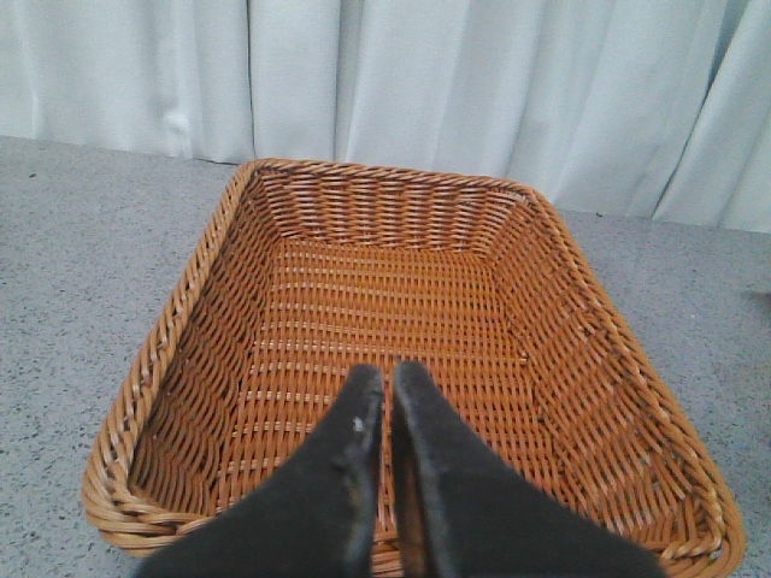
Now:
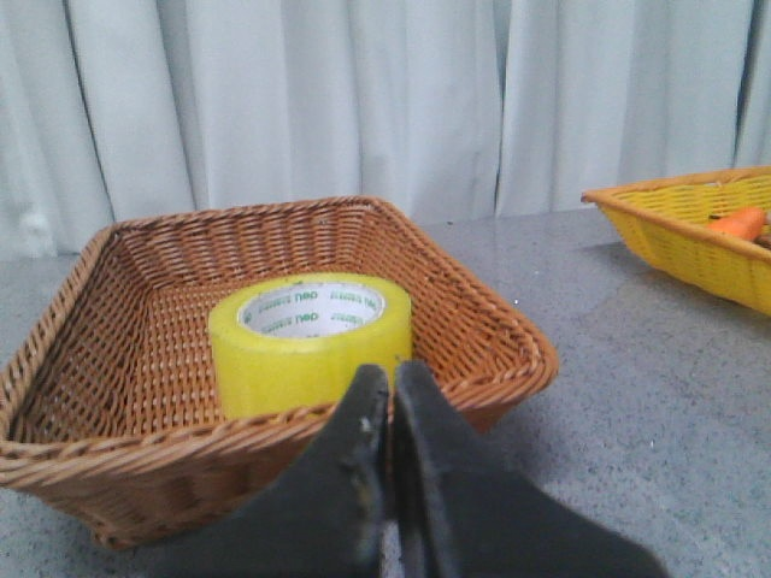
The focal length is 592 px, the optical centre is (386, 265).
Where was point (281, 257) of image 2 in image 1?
[414, 230]
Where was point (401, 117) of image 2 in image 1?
[581, 86]
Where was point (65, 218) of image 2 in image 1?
[206, 124]
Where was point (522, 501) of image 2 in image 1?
on the gripper
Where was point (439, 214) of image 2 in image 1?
[589, 203]
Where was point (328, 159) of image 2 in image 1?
[485, 117]
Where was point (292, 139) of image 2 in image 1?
[452, 89]
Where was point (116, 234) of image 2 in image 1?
[256, 173]
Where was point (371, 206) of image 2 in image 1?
[526, 199]
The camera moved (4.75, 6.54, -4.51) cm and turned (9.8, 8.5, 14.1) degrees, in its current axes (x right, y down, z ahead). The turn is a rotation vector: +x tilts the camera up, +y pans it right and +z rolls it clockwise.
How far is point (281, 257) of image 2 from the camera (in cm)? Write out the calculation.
Match in image 1: (414, 230)
Lens distortion: small
Corrected for the turn = (414, 230) rotated by (-9.8, -8.5, -14.1) degrees = (330, 336)
Disparity in y = 336 - 257 = 79 px
Pixels from centre = 336 - 265 = 71 px
Depth = (focal length · move down - pixels from centre · move ahead) / disparity = (592 · 6.54 - 71 · (-4.51)) / 79 = (3871.68 - (-320.21)) / 79 = 4191.89 / 79 = 53.1 cm
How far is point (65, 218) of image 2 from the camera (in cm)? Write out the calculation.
Match in image 1: (206, 124)
Lens distortion: small
Corrected for the turn = (206, 124) rotated by (-9.8, -8.5, -14.1) degrees = (92, 282)
Disparity in y = 282 - 218 = 64 px
Pixels from centre = 282 - 265 = 17 px
Depth = (focal length · move down - pixels from centre · move ahead) / disparity = (592 · 6.54 - 17 · (-4.51)) / 64 = (3871.68 - (-76.67)) / 64 = 3948.35 / 64 = 61.7 cm
